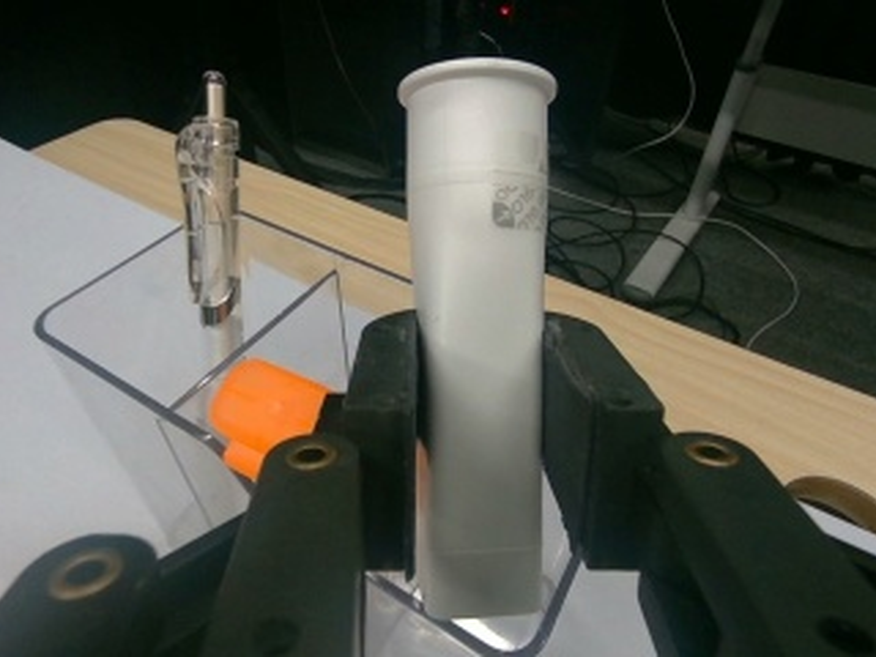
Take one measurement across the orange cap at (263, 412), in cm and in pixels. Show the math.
Physical span ≈ 2.1 cm
Opposite edges: (235, 469), (286, 366)
Span in pixels = √((286 - 235)² + (469 - 366)²) = 115 px
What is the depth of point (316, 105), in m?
1.497
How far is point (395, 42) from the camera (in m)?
1.343
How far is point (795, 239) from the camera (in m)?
1.430
